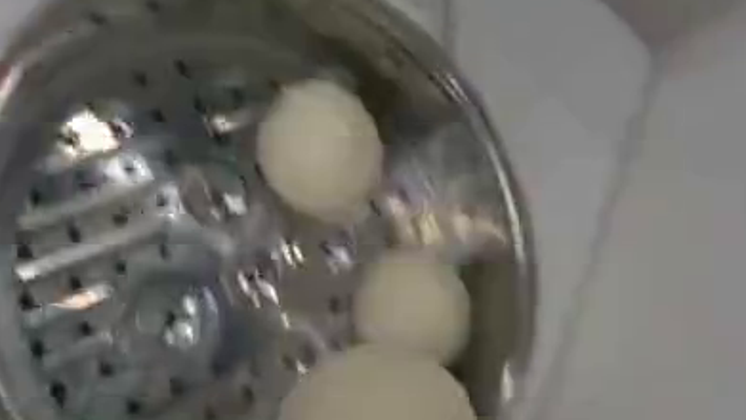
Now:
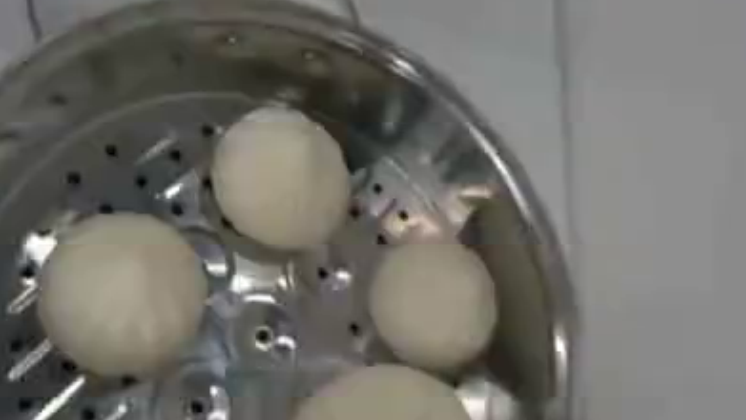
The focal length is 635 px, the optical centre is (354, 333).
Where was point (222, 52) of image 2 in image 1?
[312, 21]
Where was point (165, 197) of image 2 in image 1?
[212, 125]
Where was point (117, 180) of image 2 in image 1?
[177, 95]
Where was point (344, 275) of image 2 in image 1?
[345, 259]
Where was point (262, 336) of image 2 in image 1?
[249, 278]
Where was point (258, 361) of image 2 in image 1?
[242, 303]
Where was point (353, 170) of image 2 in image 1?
[384, 168]
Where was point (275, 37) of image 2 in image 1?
[363, 27]
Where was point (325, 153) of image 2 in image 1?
[369, 144]
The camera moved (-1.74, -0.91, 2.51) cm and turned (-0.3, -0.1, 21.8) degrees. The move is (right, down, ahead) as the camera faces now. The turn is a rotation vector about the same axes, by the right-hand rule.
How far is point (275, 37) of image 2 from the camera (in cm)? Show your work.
In image 1: (363, 27)
Lens distortion: small
With the camera's turn undone = (363, 27) rotated by (0.3, 0.1, -21.8) degrees = (249, 41)
Disparity in x = 249 - 275 = -26 px
Pixels from centre = 249 - 354 = -105 px
Depth = (focal length * move right - pixels from centre * move ahead) / disparity = (635 * (-1.74) - (-105) * 2.51) / (-26) = (-1104.9 - (-263.55)) / (-26) = -841.35 / (-26) = 32.4 cm
